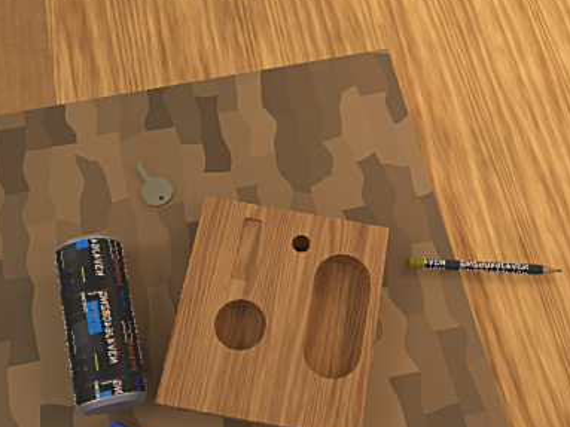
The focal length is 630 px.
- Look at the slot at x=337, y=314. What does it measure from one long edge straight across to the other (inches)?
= 1.8
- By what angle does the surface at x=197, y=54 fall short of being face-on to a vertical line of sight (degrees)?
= 0
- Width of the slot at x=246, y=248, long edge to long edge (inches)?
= 0.6
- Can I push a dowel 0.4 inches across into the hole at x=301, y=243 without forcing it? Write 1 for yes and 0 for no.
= 1
